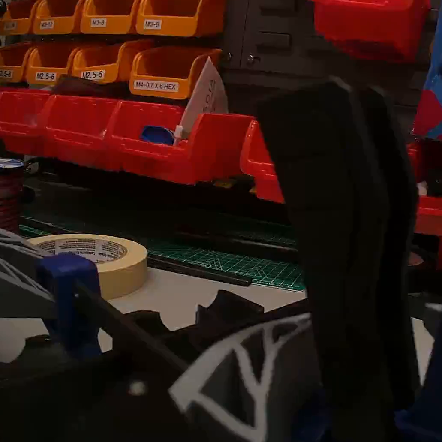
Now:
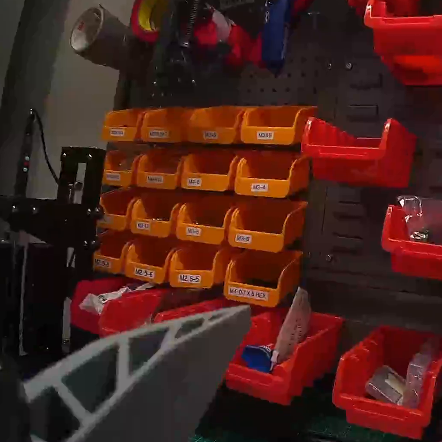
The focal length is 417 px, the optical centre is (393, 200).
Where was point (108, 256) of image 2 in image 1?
[10, 66]
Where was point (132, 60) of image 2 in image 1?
out of view
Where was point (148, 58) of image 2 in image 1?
out of view
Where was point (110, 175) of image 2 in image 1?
out of view
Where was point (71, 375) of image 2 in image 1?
on the gripper
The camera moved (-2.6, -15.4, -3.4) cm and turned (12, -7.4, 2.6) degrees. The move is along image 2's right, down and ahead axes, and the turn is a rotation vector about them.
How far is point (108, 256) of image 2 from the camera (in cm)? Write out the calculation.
Match in image 1: (10, 66)
Lens distortion: too large to triangulate
Depth by eye ≈ 67.7 cm
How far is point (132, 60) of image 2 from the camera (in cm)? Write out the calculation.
Match in image 1: out of view, so can't triangulate
Depth by eye ≈ 69.0 cm
